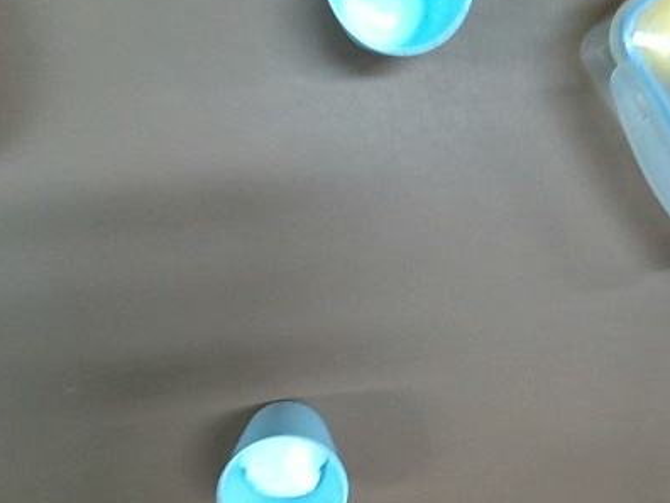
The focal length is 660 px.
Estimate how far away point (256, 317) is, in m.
0.438
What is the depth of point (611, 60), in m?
0.384
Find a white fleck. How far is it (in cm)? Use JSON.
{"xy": [285, 476], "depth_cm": 44.1}
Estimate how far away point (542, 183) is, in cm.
44.2
